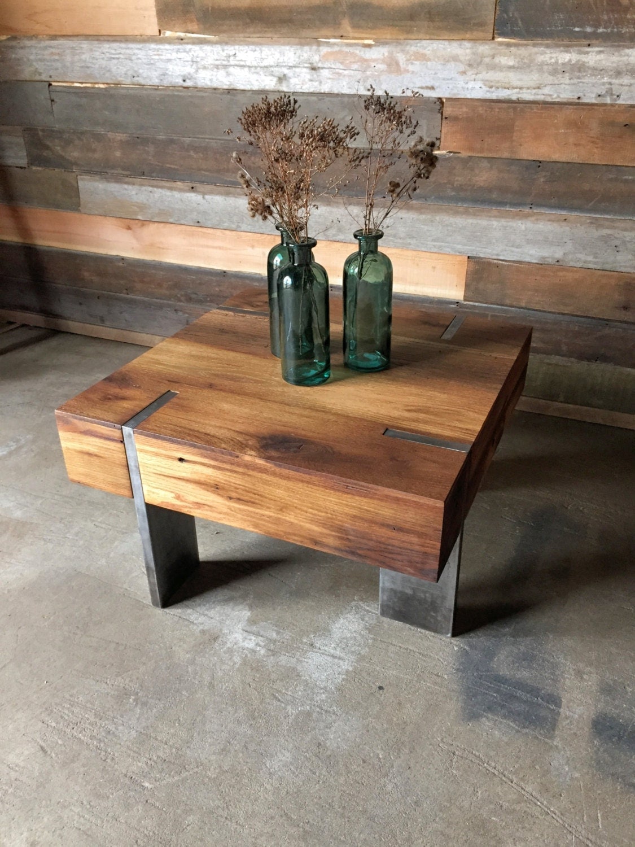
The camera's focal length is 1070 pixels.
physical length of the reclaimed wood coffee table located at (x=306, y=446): 0.75 m
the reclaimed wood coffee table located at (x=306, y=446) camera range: 1.76 m
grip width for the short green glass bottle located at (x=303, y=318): 0.08 m
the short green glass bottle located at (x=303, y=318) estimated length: 0.25 m
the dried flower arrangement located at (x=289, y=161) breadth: 0.23 m
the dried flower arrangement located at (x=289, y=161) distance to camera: 1.77 m
